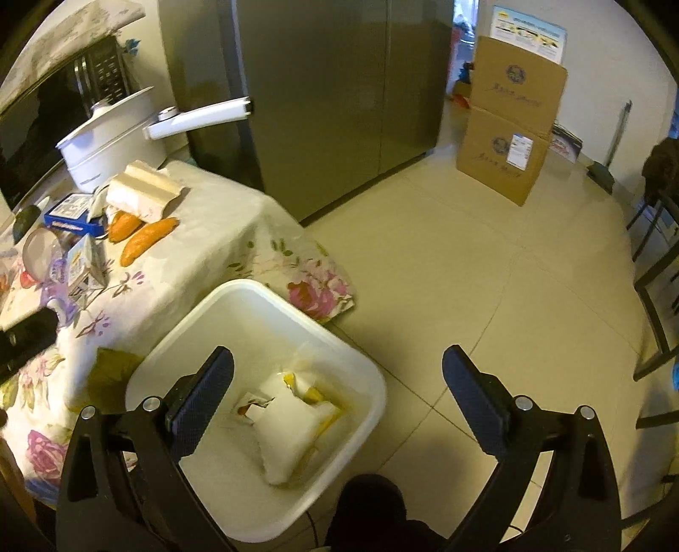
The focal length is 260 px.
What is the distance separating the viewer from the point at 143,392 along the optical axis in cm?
21.3

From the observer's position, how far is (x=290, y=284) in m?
0.353

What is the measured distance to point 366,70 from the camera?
1.597 feet

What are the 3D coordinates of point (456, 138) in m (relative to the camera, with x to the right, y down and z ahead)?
(0.643, -0.761, 1.181)

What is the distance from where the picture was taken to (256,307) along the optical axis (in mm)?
303

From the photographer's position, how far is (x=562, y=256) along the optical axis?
658 mm

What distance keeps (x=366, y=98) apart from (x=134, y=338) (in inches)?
26.82

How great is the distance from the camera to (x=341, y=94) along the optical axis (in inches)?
19.32

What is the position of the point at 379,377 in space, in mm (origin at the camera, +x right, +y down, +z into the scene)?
(36, 89, 220)

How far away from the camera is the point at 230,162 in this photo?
551 mm

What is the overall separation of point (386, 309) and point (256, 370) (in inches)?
11.80

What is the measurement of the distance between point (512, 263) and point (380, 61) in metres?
0.661

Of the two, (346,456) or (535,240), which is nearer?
(346,456)

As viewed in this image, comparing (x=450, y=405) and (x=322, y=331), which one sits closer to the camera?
(x=322, y=331)

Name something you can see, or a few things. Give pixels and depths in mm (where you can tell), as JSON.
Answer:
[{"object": "flat white package", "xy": [289, 429], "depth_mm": 373}, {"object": "bin", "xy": [255, 289], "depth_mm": 281}, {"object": "grey fridge", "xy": [331, 106], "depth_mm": 498}, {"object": "blue box", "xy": [72, 212]}, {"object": "microwave", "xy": [55, 119]}, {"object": "cream package", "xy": [144, 191], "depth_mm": 274}]

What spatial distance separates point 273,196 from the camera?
548 millimetres

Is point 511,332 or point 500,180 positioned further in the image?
point 500,180

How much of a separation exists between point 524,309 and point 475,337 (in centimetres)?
18.7
